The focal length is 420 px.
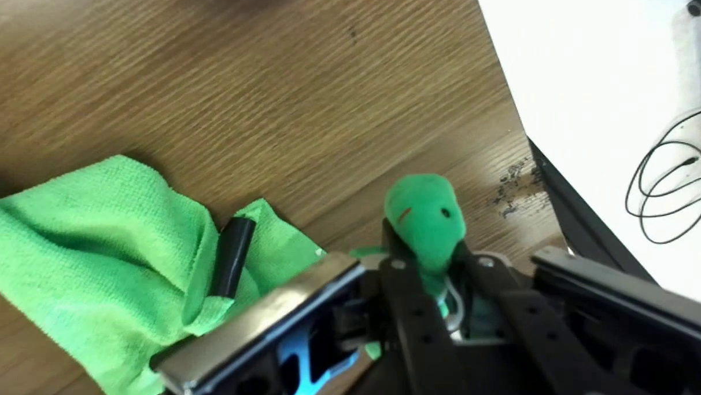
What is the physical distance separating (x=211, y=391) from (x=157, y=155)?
200 mm

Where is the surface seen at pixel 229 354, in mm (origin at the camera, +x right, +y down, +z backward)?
(-26, 33, -90)

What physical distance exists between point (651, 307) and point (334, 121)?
193 mm

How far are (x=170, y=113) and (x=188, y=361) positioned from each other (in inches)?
7.44

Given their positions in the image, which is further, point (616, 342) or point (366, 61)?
point (366, 61)

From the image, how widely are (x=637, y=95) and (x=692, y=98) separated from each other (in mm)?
179

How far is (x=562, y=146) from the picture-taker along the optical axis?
3.998 ft

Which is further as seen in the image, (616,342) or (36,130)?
(36,130)

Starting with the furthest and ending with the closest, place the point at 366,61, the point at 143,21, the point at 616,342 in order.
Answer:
1. the point at 366,61
2. the point at 143,21
3. the point at 616,342

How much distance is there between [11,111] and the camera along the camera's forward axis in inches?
8.96

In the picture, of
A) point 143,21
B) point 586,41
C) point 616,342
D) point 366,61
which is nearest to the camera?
point 616,342

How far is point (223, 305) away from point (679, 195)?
1.594 m

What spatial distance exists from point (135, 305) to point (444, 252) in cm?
19.8

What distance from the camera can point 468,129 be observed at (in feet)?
0.914

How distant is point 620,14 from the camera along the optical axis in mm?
1066

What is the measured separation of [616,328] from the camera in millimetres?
104

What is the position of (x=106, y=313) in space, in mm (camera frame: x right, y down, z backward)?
(-142, 67, -248)

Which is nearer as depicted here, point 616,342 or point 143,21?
point 616,342

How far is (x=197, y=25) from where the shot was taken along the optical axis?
0.743 ft

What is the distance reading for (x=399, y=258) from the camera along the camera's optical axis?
0.136m

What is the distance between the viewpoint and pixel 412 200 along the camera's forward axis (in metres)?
0.160

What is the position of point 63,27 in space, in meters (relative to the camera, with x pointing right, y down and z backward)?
(-0.144, -0.086, -0.216)

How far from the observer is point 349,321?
4.52 inches
